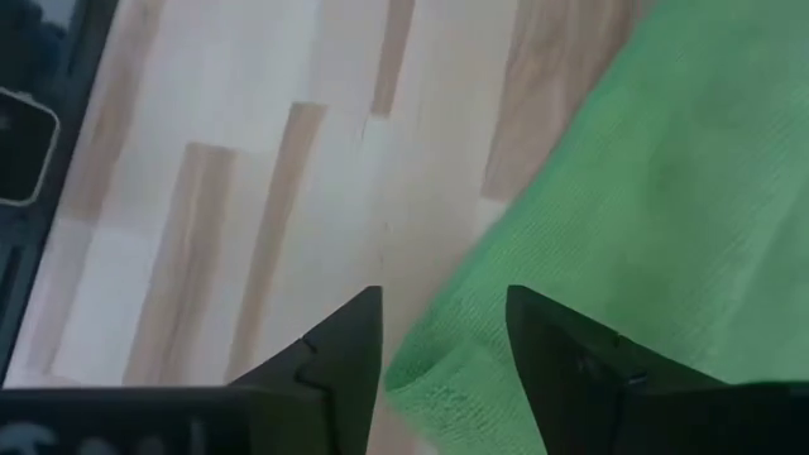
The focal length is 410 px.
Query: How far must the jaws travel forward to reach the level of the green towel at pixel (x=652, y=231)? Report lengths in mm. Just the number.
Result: 48
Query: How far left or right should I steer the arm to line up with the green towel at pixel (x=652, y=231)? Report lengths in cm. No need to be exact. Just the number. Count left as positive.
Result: -8
